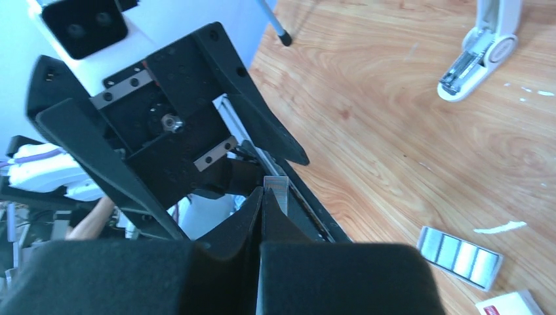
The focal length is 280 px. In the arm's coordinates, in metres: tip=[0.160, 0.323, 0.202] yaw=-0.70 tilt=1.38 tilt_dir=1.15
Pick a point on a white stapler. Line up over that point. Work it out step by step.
White stapler: at (489, 44)
Spot straight below the gripper: (440, 222)
Offset right in the image: about 0.079 m
Offset up in the image: about 0.129 m
Image right, in the arm's axes = (cos(yaw), sin(yaw)) = (cos(-0.70), sin(-0.70)) = (0.765, -0.644)
Image up, in the arm's axes = (-sin(yaw), cos(yaw)) = (0.644, 0.765)
Move = offset right * image right + offset up * image up = 0.079 * (0.765, -0.644) + 0.129 * (0.644, 0.765) = (0.144, 0.048) m
Target = tip + move = (0.160, 0.323) + (0.144, 0.048) = (0.304, 0.371) m
Distance to move = sqrt(0.144^2 + 0.048^2) = 0.152 m
Lined up before moving (within 0.02 m)? 0.152 >= 0.02, so no
